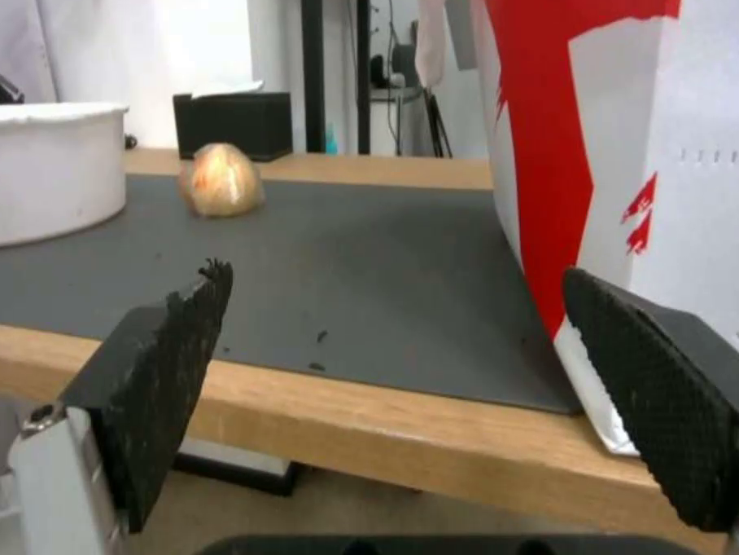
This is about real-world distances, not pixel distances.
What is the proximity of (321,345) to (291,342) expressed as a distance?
0.021 metres

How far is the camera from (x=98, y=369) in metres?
0.078

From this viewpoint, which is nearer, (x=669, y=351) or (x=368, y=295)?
(x=669, y=351)

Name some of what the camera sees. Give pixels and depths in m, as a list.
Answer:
- mat (365, 260): 0.371 m
- takeout bag (625, 146): 0.160 m
- knotted bag (220, 179): 0.446 m
- bowl (47, 170): 0.379 m

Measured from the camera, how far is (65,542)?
56 mm

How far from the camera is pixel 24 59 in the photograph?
3.038 feet

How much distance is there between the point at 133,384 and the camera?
0.077 m

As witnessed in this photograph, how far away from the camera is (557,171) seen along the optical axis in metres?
0.195

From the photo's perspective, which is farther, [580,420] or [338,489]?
[338,489]

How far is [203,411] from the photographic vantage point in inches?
9.17

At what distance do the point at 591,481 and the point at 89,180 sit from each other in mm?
487

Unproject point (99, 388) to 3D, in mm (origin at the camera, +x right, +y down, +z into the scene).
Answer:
(-51, 16, 74)

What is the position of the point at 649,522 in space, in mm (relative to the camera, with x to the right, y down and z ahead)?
(132, 87, 187)

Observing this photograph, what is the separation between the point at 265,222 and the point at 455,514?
925 mm

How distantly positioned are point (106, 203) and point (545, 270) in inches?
18.10

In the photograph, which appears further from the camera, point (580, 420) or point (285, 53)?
point (285, 53)

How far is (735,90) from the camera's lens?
145mm

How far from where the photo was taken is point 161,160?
2.648 feet
